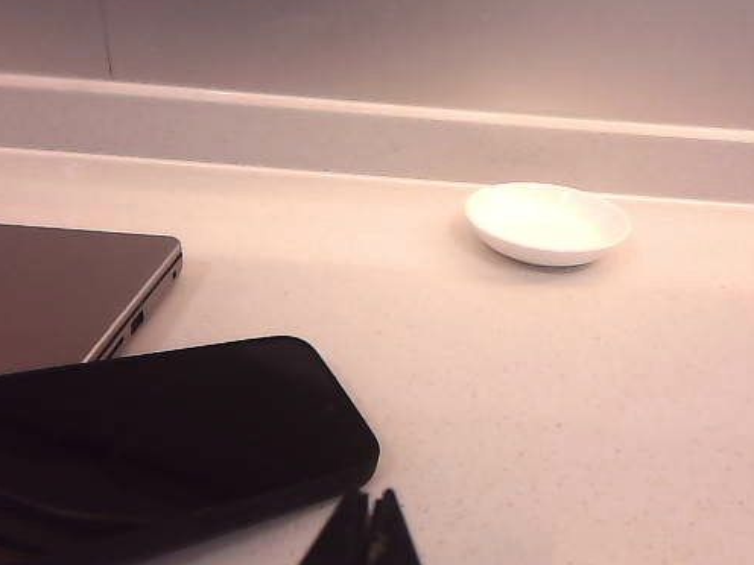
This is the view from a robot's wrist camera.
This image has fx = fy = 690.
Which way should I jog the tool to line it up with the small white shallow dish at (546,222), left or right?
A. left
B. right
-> B. right
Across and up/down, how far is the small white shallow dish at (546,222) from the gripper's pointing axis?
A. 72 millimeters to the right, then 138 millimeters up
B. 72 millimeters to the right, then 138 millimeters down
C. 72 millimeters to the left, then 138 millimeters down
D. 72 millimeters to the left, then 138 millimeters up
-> B. 72 millimeters to the right, then 138 millimeters down
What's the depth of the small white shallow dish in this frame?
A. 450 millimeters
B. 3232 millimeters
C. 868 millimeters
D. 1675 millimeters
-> A. 450 millimeters
